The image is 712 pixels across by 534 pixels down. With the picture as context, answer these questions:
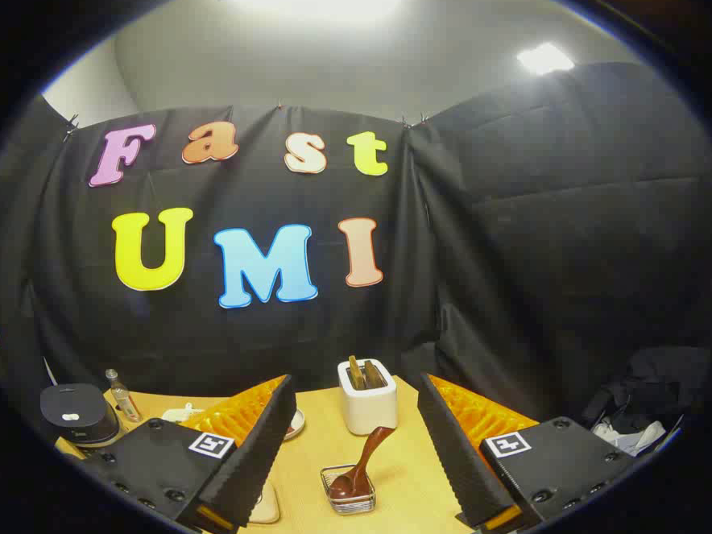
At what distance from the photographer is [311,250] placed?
102.6cm

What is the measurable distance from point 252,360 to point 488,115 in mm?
1499

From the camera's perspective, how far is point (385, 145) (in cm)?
121.7

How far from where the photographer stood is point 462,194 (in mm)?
1011

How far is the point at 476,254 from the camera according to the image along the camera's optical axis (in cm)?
98.7

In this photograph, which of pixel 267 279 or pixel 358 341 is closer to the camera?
pixel 267 279

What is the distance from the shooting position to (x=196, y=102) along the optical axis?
2.703ft

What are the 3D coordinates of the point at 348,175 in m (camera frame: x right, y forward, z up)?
(-0.035, 1.127, 0.479)

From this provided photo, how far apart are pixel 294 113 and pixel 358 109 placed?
1.400 ft

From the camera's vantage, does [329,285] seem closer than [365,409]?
No

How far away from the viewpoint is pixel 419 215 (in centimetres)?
118.4

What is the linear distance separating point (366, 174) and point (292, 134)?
411mm

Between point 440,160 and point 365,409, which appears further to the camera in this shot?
point 440,160

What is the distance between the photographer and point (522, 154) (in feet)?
2.35

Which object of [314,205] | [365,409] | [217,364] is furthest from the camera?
[314,205]

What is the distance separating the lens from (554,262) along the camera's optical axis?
2.212 ft

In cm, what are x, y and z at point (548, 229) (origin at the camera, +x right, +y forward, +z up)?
(64.5, 68.5, 14.8)

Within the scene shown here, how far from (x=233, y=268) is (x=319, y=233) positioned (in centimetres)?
38.2

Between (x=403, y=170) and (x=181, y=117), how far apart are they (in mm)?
1167

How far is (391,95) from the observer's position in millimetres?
1251

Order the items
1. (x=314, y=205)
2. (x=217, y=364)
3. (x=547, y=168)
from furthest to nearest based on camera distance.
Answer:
(x=314, y=205)
(x=217, y=364)
(x=547, y=168)

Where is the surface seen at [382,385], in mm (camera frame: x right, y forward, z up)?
(64, 555, -318)

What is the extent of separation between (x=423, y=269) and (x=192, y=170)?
1115mm
